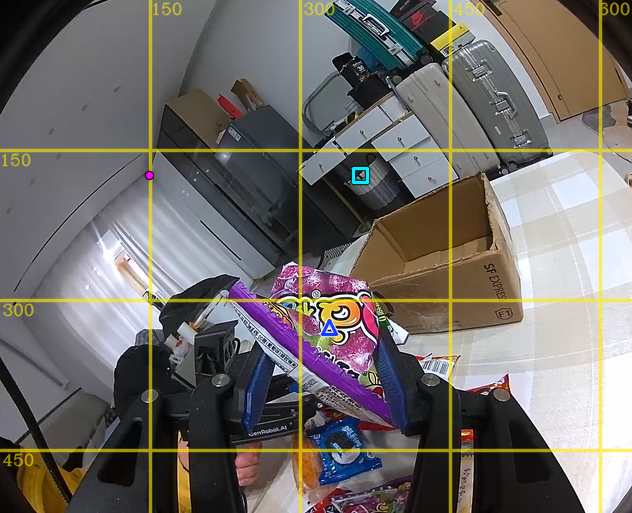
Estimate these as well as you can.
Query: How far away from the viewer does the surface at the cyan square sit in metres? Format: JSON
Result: {"answer_m": 1.743}
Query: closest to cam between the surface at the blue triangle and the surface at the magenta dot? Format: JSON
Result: {"answer": "surface at the blue triangle"}
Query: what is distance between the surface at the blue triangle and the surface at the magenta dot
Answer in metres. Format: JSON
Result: {"answer_m": 4.418}
